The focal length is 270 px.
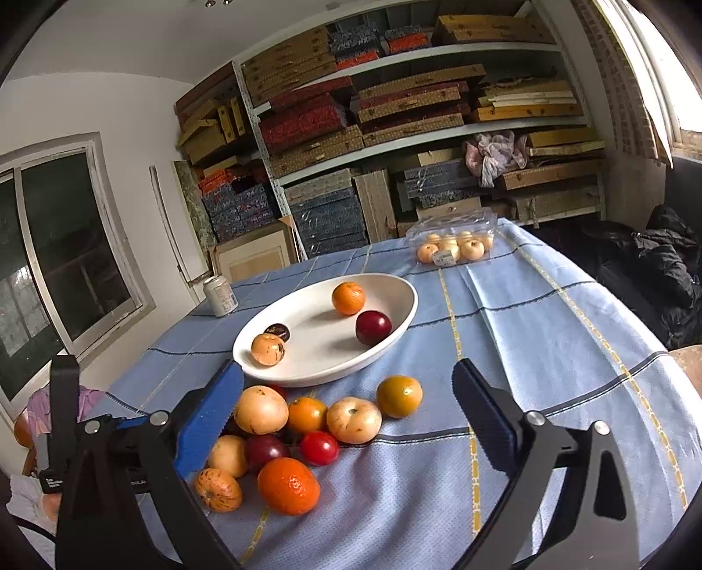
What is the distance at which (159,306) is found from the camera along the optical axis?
1297mm

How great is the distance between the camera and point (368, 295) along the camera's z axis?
43.0 centimetres

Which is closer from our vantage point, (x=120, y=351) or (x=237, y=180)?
(x=120, y=351)

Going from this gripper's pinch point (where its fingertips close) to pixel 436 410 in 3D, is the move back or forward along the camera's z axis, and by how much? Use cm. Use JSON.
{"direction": "forward", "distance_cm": 7.8}

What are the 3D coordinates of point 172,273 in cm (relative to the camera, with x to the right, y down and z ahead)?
(-107.5, -9.5, 141.2)

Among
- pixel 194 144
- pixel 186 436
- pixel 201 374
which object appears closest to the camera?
pixel 186 436

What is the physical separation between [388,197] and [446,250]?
3.359ft

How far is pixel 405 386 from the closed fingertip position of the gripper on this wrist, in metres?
0.101

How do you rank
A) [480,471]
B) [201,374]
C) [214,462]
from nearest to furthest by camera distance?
[480,471] → [214,462] → [201,374]

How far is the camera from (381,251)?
640mm

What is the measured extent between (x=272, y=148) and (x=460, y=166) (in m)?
0.994

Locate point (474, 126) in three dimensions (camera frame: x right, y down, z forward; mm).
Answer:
(641, -812, 1065)

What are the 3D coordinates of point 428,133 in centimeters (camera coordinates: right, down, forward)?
(40.7, -77.5, 114.3)

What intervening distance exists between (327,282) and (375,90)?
1.257 metres

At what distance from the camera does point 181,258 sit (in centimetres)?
148.1

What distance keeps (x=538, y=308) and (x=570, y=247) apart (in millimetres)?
1282

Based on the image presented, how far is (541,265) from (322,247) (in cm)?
131.3

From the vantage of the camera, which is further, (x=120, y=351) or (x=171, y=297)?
(x=171, y=297)

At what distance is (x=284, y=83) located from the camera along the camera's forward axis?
44.80 inches

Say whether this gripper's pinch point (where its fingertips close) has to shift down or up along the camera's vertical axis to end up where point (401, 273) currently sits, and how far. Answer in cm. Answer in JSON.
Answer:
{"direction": "up", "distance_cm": 6.5}

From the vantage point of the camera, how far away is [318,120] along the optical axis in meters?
1.145

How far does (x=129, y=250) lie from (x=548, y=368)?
1.740 meters

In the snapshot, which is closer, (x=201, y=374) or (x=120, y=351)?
(x=201, y=374)

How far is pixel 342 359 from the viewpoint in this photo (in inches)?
11.96

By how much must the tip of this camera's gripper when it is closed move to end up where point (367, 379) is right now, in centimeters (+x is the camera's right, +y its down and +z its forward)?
(2.0, 5.9, 14.3)

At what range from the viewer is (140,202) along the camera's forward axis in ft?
3.972

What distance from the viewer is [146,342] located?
1.153m
